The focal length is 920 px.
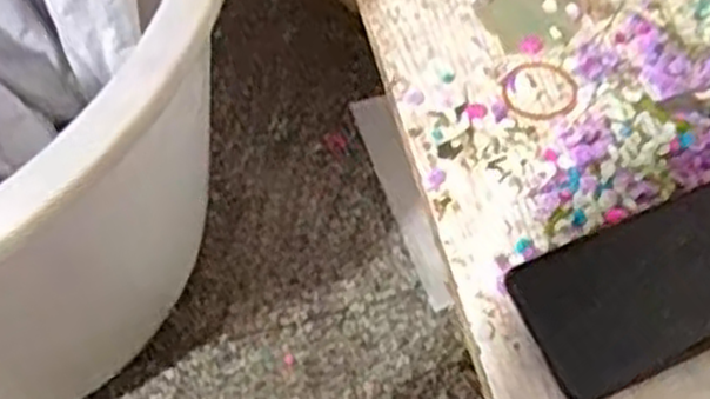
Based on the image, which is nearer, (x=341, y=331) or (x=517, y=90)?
(x=517, y=90)

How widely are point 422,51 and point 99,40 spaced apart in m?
0.463

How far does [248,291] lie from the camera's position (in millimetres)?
1143

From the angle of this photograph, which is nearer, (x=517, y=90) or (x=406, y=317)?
(x=517, y=90)

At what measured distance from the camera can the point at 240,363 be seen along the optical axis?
109.6cm

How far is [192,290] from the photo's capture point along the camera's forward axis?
114.0 cm

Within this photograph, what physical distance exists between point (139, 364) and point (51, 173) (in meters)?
0.598

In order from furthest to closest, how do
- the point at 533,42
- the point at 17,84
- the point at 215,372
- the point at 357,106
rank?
1. the point at 357,106
2. the point at 215,372
3. the point at 17,84
4. the point at 533,42

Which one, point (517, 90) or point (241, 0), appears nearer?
point (517, 90)

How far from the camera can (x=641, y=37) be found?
0.543 m

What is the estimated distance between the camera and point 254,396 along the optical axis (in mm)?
1073

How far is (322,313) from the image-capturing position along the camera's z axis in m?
1.126

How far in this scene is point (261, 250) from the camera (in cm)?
117.6

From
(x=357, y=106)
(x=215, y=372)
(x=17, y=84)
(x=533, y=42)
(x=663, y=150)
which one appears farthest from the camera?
(x=357, y=106)

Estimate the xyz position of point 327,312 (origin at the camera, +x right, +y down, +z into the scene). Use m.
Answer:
(-0.034, 0.139, 1.127)

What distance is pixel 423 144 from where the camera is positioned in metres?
0.508

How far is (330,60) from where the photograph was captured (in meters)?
1.320

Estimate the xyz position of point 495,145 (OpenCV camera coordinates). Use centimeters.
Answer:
(7.7, -3.0, 50.6)

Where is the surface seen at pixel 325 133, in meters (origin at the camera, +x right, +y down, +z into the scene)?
(-0.041, -0.091, 1.269)

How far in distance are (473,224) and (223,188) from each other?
77.6cm

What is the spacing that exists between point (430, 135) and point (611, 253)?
4.67 inches

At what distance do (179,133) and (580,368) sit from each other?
504 mm

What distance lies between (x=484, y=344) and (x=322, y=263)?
72.8cm
